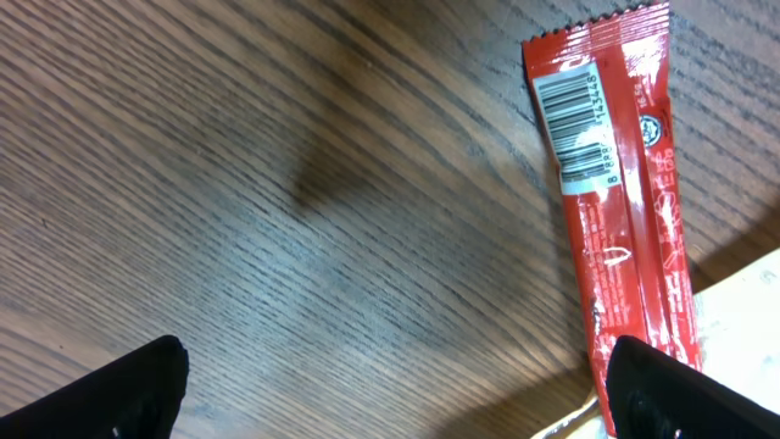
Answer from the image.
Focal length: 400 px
Along the gripper's own axes, the red stick packet is offset from the fingertips by 5.4 centimetres right, 6.4 centimetres up and 3.8 centimetres forward.
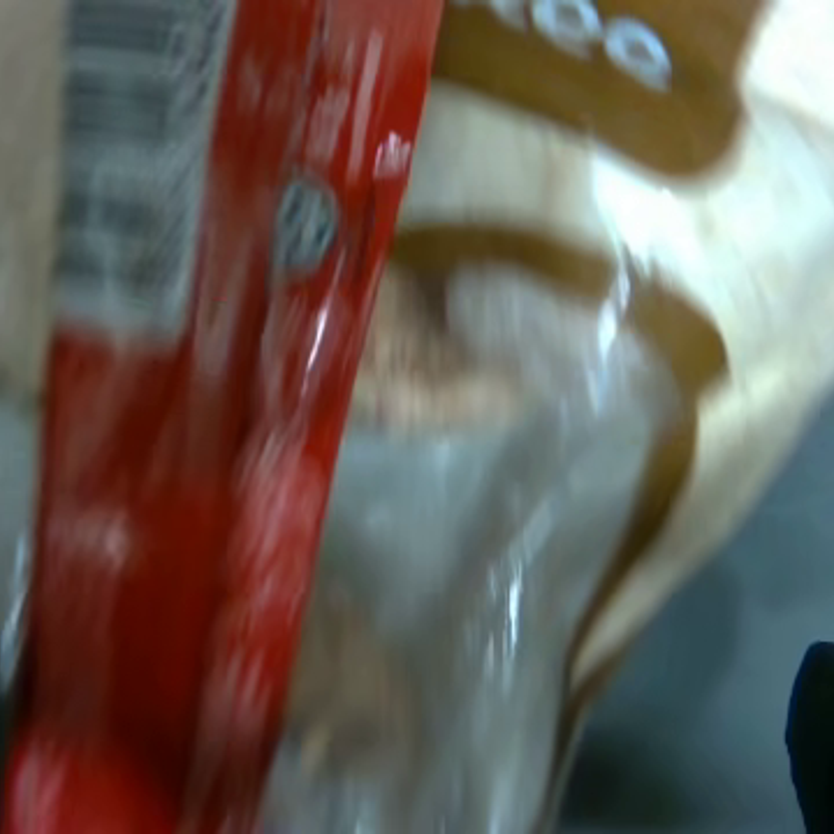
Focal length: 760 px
Along the gripper's own axes, the red packet is offset from the fingertips by 1.5 centimetres left, 6.6 centimetres up and 2.5 centimetres forward.
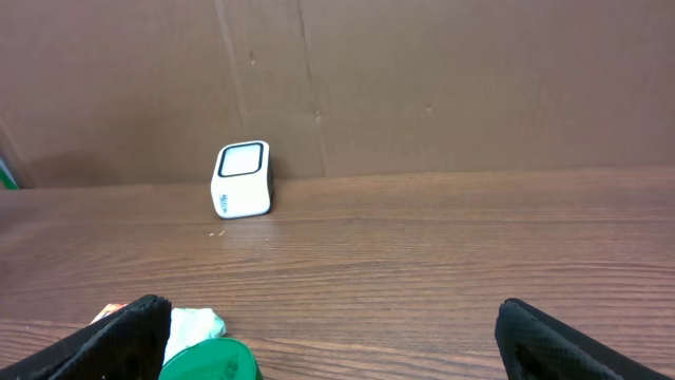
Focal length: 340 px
Along the gripper's own axes, the green lid is offset from the fingertips by 7.2 centimetres left, 11.1 centimetres down and 7.4 centimetres forward.
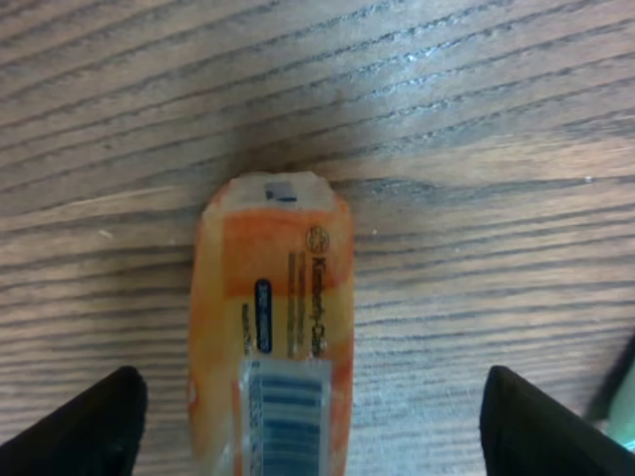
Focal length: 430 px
Along the gripper's own axes, the plastic bag near (x=271, y=283) is offset from the fingertips by 0.5 centimetres left, 3.5 centimetres up and 1.1 centimetres back.
